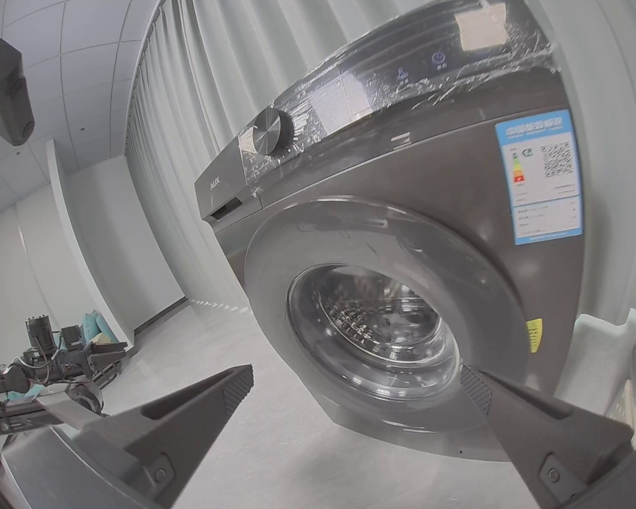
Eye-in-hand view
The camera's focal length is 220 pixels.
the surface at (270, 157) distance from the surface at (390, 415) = 554 millimeters
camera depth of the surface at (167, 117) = 1487 millimeters
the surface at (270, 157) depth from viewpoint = 273 millimeters
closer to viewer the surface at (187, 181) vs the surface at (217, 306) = the surface at (187, 181)
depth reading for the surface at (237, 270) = 485 millimeters
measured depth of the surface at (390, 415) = 413 millimeters
